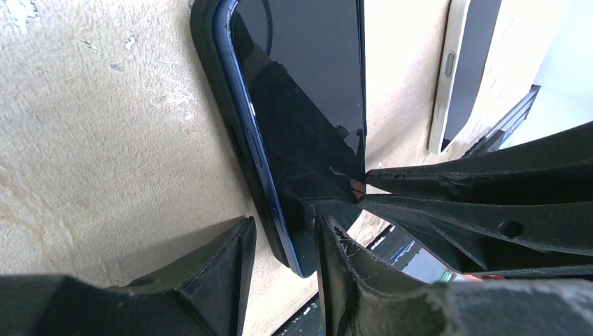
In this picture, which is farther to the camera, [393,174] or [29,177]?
[393,174]

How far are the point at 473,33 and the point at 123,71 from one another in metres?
0.241

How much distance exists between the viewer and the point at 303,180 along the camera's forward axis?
0.142 m

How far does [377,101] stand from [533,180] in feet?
0.306

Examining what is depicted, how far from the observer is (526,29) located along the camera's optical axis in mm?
372

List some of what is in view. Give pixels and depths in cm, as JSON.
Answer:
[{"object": "black phone case", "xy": [208, 42], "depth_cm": 9.2}]

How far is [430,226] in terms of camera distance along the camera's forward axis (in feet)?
0.570

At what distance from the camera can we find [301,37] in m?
0.112

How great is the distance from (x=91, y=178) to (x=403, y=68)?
183mm

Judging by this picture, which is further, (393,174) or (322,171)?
(393,174)

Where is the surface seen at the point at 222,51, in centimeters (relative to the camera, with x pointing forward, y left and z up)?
(9.3, 2.4, 3.7)

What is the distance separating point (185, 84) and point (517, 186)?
15.8cm

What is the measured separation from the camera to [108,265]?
0.107 meters

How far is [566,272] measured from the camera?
12.8 centimetres

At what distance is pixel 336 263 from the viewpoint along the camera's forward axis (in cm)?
8.7

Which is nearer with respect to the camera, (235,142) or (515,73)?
(235,142)

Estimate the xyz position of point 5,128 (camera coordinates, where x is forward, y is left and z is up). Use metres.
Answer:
(0.072, 0.072, 0.010)

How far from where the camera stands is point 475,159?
159 mm
